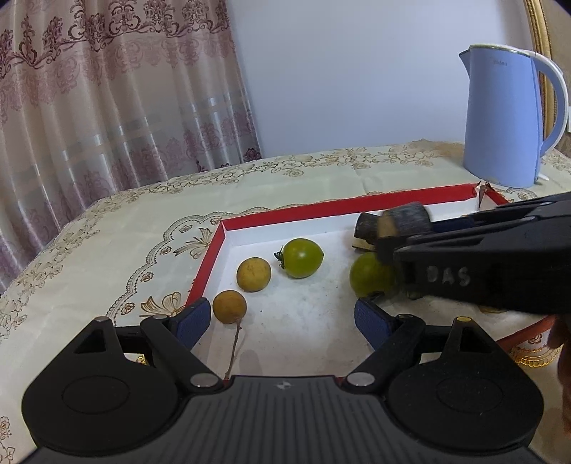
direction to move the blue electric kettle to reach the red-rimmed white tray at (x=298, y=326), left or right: left
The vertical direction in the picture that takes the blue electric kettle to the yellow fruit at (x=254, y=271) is down.
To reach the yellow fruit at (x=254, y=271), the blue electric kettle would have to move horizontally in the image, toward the left.
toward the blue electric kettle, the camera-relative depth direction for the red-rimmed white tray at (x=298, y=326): farther
